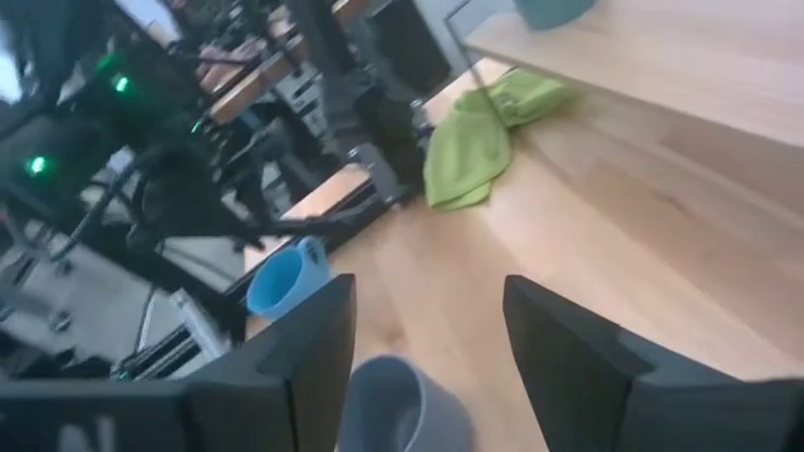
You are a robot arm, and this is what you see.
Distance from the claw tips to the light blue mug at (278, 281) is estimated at 42 centimetres.
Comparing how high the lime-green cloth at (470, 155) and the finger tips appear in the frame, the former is higher.
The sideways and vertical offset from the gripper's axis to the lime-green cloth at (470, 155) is 8 centimetres right and 4 centimetres down.
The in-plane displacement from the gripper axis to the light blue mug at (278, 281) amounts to 16 centimetres left and 18 centimetres down.
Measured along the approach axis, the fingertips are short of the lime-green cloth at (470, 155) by 43 centimetres.
